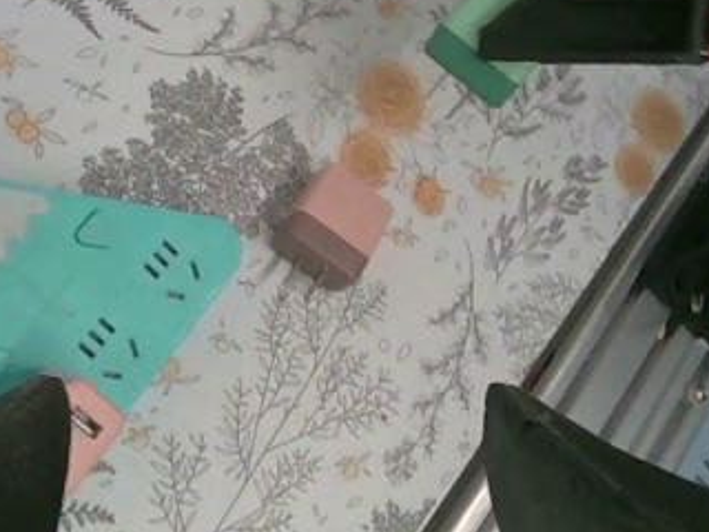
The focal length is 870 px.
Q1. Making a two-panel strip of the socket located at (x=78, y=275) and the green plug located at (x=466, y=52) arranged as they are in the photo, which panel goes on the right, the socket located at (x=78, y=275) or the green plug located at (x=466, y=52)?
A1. the green plug

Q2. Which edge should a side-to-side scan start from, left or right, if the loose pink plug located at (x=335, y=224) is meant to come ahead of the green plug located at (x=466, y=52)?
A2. left

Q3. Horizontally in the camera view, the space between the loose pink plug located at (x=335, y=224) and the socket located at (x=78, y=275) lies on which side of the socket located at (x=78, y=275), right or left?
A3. right

